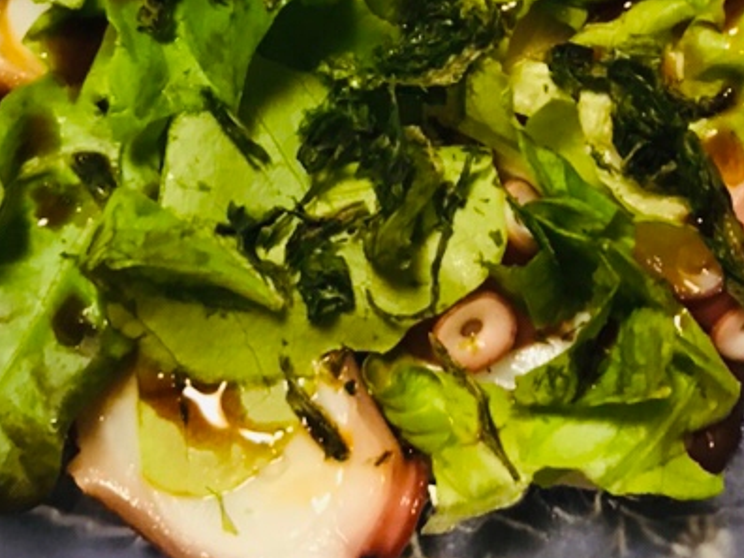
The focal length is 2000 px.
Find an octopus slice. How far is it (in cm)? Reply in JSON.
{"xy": [273, 510], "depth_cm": 27.8}
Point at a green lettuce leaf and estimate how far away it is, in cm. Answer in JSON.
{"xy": [12, 310], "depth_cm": 27.4}
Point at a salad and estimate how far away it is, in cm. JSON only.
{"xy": [367, 109], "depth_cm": 27.3}
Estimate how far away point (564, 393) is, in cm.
27.2
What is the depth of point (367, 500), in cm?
27.6
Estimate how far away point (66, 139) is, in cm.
27.8
